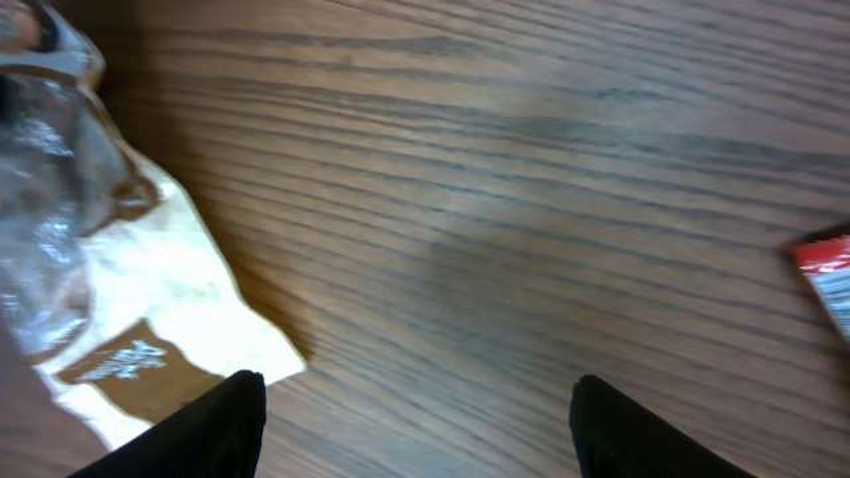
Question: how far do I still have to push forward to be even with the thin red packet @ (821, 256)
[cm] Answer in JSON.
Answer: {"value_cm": 5.2}

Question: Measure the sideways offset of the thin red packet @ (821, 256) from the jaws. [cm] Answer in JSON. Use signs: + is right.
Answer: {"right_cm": 13.0}

